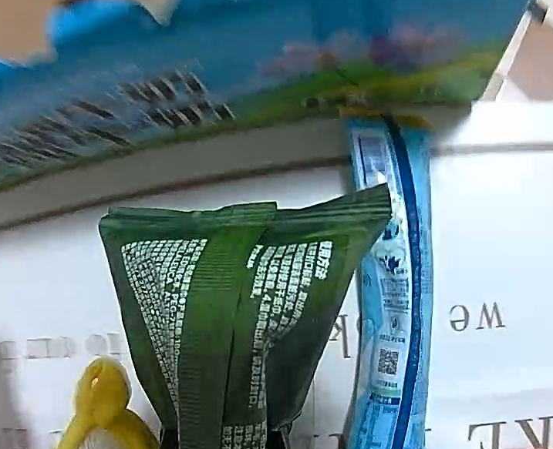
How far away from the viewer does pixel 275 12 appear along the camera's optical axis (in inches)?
5.16

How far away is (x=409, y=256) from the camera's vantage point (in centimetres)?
18.3

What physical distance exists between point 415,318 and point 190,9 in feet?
0.450

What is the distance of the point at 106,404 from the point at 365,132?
5.89 inches

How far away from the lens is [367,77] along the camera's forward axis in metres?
0.180

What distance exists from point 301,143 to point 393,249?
6.7 centimetres

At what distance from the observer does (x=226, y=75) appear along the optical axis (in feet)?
0.550

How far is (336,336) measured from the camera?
0.205 meters

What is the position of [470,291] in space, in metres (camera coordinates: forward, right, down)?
(0.195, 0.085, 0.026)

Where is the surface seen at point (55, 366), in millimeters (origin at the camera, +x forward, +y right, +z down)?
(231, -121, 75)

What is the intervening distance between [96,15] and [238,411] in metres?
0.109

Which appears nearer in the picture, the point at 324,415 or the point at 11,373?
the point at 324,415

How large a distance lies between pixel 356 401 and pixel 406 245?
0.224ft

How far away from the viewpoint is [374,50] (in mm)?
158

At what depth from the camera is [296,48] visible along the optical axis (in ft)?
0.505

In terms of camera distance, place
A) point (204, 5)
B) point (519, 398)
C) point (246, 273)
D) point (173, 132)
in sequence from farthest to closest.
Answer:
point (173, 132), point (519, 398), point (204, 5), point (246, 273)

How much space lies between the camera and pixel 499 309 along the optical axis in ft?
0.628

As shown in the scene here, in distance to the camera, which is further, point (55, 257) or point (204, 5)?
point (55, 257)

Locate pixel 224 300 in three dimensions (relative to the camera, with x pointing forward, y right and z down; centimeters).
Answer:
(9.0, -1.0, 1.5)

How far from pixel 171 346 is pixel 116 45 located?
0.095m

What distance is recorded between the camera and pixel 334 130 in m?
0.215

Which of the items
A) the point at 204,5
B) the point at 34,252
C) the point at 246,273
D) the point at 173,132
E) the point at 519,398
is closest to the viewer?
the point at 246,273

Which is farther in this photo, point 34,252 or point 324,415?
point 34,252
